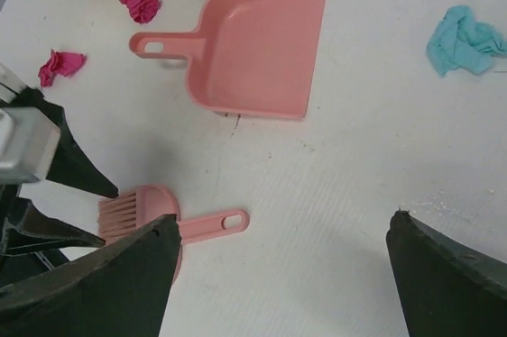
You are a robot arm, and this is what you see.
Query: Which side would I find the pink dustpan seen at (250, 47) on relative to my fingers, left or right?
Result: I'd say left.
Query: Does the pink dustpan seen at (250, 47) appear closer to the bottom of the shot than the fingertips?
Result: No.
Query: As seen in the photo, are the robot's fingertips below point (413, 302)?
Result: No.
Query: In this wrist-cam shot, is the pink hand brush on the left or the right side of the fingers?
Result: Left for the pink hand brush.
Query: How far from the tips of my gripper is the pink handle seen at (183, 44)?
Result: Close to 32.4 cm.
